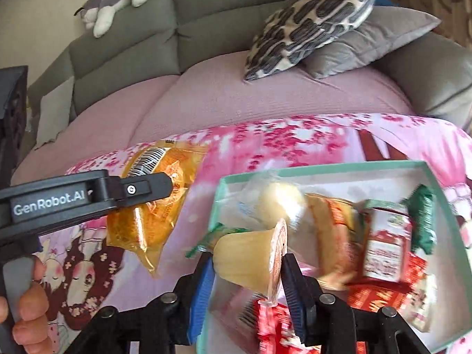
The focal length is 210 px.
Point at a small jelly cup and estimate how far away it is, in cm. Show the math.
Pixel: (252, 263)
Edge pixels: (214, 246), (281, 261)
Size in the image = sqrt((281 - 214)^2 + (261 - 246)^2) = 69 px
Physical size: about 4.0 cm
Depth = focal length * physical size / size in the image = 210 * 4.0 / 69 = 12.2 cm
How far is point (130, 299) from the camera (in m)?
0.225
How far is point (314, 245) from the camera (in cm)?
20.7
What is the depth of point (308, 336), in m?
0.065
